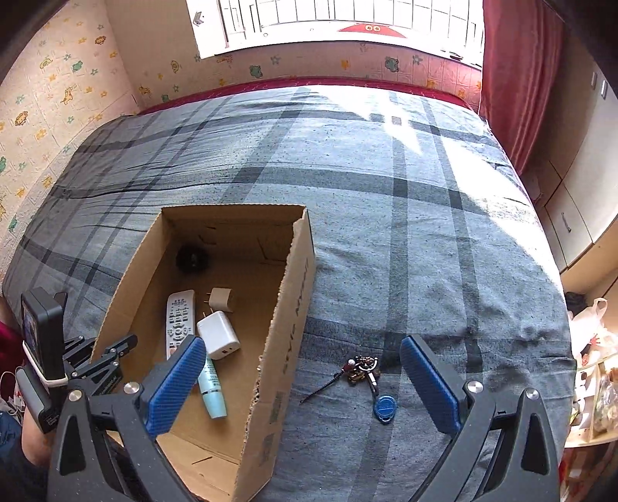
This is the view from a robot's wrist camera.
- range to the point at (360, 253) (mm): 341
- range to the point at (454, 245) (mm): 333
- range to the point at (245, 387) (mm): 260
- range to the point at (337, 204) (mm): 401
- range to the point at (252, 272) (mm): 347
